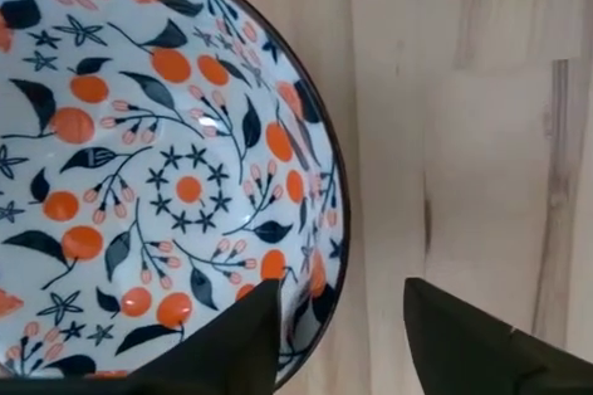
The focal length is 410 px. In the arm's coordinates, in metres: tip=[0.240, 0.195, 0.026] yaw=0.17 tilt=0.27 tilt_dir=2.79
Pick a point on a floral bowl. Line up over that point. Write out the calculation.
Floral bowl: at (118, 176)
Where the gripper would land: (346, 300)
Offset right in the picture ~ -0.083 m
Offset up in the picture ~ 0.030 m
Picture right, in the arm's axes = (cos(yaw), sin(yaw)) = (cos(0.17), sin(0.17)) = (0.986, 0.169)
Picture up, in the arm's axes = (-sin(yaw), cos(yaw)) = (-0.169, 0.986)
Move = offset right * picture right + offset up * picture up = -0.083 * (0.986, 0.169) + 0.030 * (-0.169, 0.986) = (-0.087, 0.016) m
Goal = tip + move = (0.240, 0.195) + (-0.087, 0.016) = (0.153, 0.211) m
Distance to move = sqrt((-0.087)**2 + 0.016**2) = 0.088 m
Lined up before the move (within 0.02 m)? 0.088 >= 0.02, so no
